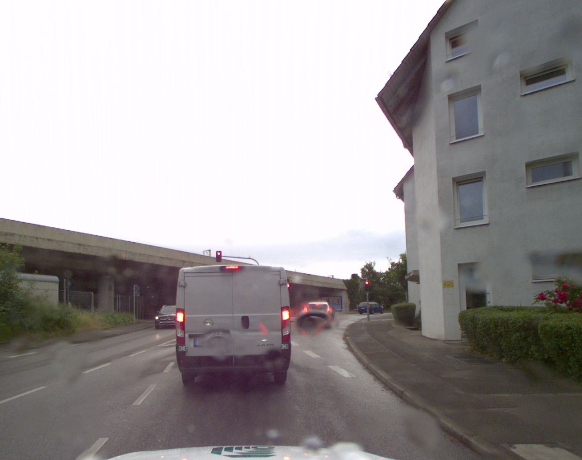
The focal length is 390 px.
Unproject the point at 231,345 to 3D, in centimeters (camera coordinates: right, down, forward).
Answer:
(-105, 198, 645)

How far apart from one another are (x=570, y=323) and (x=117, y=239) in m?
33.2

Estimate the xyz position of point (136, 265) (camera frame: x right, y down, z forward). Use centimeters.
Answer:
(-1556, 345, 3688)

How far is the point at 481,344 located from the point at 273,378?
615 cm

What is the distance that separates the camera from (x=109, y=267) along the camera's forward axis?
34.7m

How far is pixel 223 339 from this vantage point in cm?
640

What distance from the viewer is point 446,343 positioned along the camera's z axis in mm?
12043

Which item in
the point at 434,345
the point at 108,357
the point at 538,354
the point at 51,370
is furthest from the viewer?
the point at 434,345

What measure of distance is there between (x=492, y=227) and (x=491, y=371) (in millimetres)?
6367

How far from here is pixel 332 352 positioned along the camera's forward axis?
11721 mm

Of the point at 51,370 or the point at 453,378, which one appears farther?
the point at 51,370

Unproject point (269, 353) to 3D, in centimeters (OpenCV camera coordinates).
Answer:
(-39, 212, 650)

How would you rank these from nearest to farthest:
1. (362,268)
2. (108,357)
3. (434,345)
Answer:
(108,357), (434,345), (362,268)

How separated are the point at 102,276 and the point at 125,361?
28.8m

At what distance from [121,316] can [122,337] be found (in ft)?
33.0

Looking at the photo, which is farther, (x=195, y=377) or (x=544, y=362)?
(x=544, y=362)

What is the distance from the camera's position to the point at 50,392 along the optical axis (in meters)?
6.06

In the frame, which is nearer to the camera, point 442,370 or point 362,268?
point 442,370

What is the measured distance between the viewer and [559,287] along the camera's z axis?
840 cm

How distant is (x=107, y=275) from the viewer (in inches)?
1393

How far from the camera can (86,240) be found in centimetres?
3056

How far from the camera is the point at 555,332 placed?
269 inches

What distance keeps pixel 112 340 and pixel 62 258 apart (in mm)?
18414
